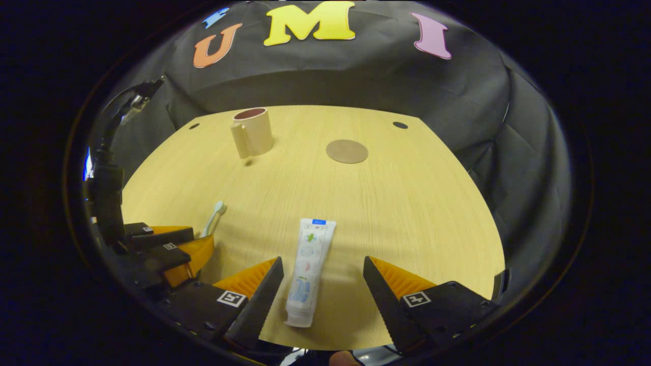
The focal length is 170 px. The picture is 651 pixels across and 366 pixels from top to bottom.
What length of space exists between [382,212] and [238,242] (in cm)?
21.4

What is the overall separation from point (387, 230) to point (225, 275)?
0.764ft

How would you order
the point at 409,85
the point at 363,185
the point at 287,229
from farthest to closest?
the point at 409,85 > the point at 363,185 > the point at 287,229

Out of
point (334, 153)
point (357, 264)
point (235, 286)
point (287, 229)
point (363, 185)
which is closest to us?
point (235, 286)

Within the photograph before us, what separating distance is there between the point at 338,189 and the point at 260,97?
22.84 inches

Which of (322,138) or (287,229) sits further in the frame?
(322,138)

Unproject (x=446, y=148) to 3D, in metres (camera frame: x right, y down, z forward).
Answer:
(0.376, -0.136, 0.394)

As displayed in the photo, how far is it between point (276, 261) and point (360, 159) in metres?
0.266

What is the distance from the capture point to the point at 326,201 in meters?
0.247

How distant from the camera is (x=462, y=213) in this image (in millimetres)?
229

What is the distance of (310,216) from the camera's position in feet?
0.739

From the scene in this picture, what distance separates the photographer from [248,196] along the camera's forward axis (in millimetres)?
247

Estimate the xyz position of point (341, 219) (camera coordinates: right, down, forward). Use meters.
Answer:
(0.022, 0.051, 0.224)

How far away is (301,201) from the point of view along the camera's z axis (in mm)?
246

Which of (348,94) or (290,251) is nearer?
(290,251)

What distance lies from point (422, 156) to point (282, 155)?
335mm

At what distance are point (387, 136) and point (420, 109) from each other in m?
0.295

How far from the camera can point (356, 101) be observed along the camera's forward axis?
20.97 inches

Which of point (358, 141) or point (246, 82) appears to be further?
point (246, 82)

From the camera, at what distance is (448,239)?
0.194m

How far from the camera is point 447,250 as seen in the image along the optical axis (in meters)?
0.181

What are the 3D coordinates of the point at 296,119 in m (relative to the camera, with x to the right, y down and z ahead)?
(-0.090, -0.236, 0.460)

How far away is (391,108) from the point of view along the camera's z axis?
20.88 inches
